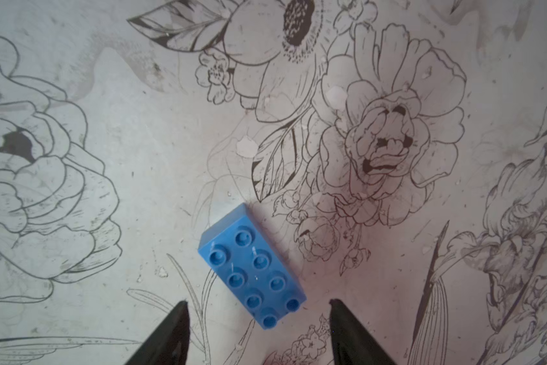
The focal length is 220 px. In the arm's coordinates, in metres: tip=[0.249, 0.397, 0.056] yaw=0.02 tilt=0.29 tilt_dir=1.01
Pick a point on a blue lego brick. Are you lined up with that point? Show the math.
Blue lego brick: pixel (236, 249)
Going straight down, the gripper lands at: (253, 277)
Error right in the picture ≈ -0.009 m
Error up in the picture ≈ 0.016 m
Picture right, in the arm's axes = (cos(yaw), sin(yaw)) = (cos(0.02), sin(0.02)) = (1.000, 0.020)
Picture up, in the arm's axes = (-sin(yaw), cos(yaw)) = (-0.020, 1.000)
Move = error right × picture right + error up × picture up = -0.009 × (1.000, 0.020) + 0.016 × (-0.020, 1.000) = (-0.009, 0.016) m
Goal = tip + move = (0.249, 0.397) + (-0.009, 0.016) = (0.240, 0.413) m
Distance to move = √((-0.009)² + 0.016²) = 0.018 m
Lined up (within 0.02 m)? 0.018 < 0.02, so yes
